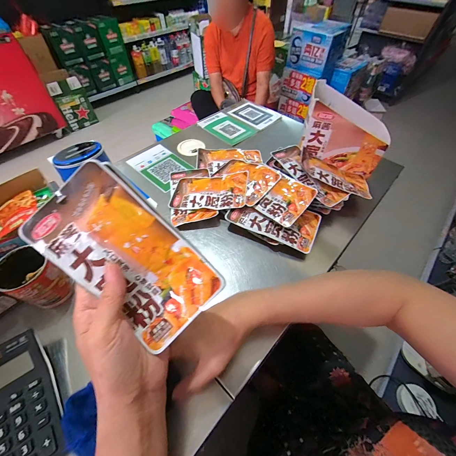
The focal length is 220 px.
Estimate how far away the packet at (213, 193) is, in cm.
44.0
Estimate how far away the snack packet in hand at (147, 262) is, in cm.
19.2
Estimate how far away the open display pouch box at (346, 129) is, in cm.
46.4
